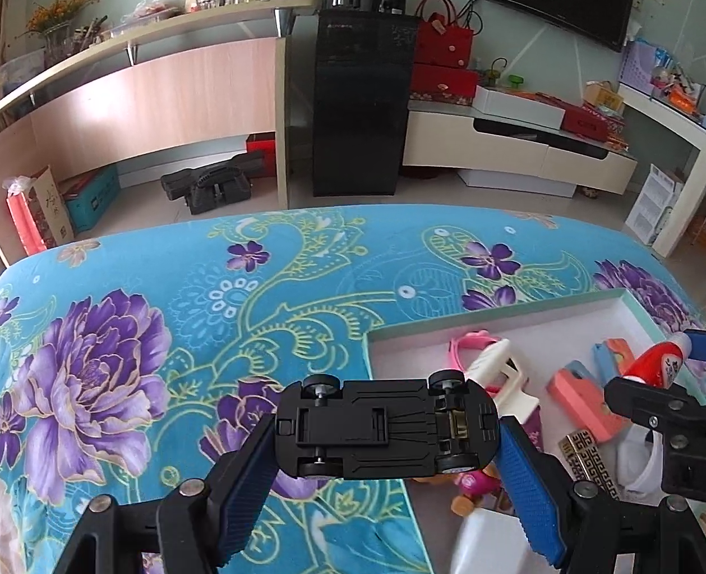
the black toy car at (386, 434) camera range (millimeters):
97
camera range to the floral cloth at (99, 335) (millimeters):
259
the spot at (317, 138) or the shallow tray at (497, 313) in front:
shallow tray at (497, 313)
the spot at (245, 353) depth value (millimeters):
255
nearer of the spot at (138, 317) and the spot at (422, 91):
spot at (138, 317)
